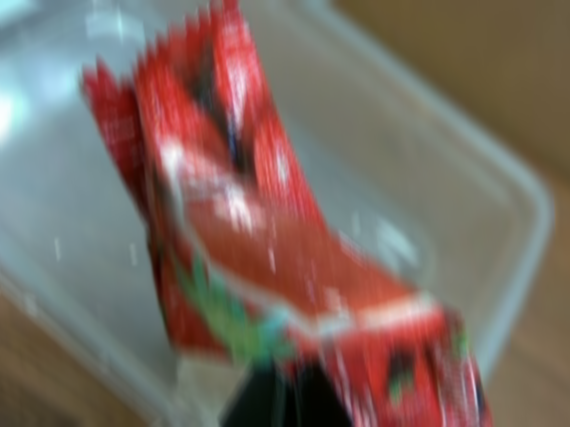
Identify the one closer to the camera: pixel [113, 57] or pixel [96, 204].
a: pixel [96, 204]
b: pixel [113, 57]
a
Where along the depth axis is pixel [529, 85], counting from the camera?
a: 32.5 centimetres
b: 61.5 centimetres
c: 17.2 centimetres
a
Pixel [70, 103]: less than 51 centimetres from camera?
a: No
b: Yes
b
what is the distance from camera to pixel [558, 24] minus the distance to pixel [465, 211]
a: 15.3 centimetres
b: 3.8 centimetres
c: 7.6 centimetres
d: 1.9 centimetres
b
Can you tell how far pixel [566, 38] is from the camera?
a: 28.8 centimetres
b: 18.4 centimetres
a
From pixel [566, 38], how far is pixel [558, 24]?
1.1 centimetres
